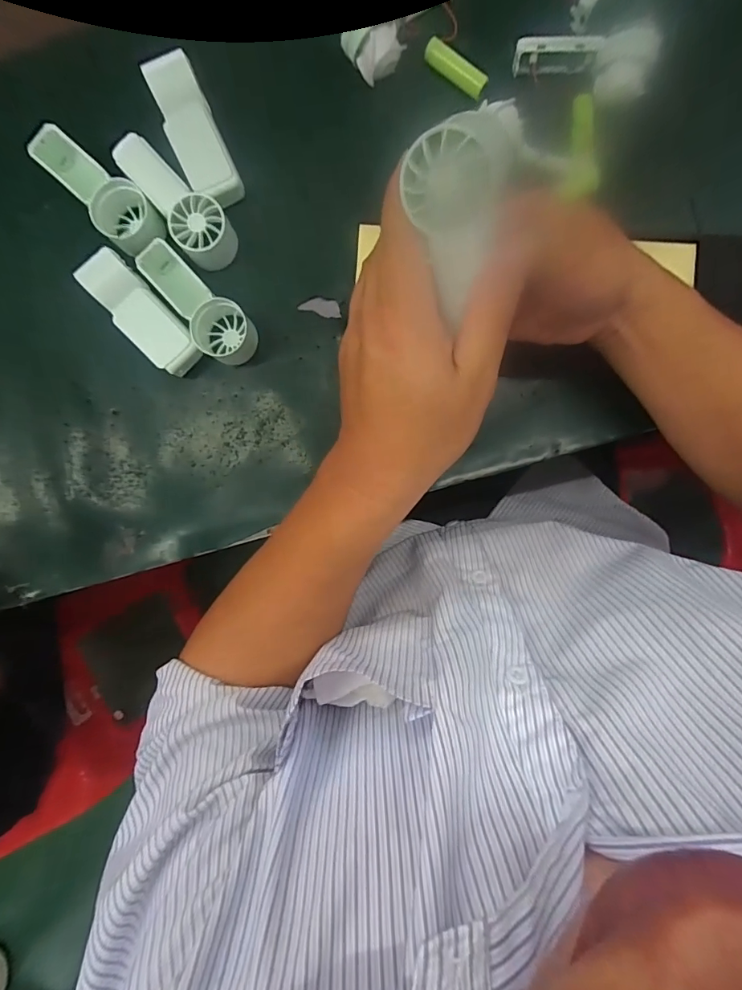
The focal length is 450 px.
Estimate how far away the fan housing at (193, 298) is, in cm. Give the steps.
Endpoints: (152, 241), (245, 362)
True size ≈ 11.2 cm
Size in pixels = sqrt((245 - 152)^2 + (362 - 241)^2) = 153 px
Distance = focal length * true size / size in pixels = 450 * 11.2 / 153 = 32.9 cm
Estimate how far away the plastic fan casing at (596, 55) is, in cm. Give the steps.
Endpoints: (512, 72), (660, 52)
True size ≈ 10.4 cm
Size in pixels = sqrt((660 - 512)^2 + (72 - 52)^2) = 149 px
Distance = focal length * true size / size in pixels = 450 * 10.4 / 149 = 31.4 cm
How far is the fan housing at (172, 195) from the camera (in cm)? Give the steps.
Endpoints: (128, 134), (228, 266)
True size ≈ 12.0 cm
Size in pixels = sqrt((228 - 128)^2 + (266 - 134)^2) = 166 px
Distance = focal length * true size / size in pixels = 450 * 12.0 / 166 = 32.5 cm
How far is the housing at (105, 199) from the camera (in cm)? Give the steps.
Endpoints: (38, 130), (151, 243)
True size ≈ 11.6 cm
Size in pixels = sqrt((151 - 38)^2 + (243 - 130)^2) = 160 px
Distance = focal length * true size / size in pixels = 450 * 11.6 / 160 = 32.6 cm
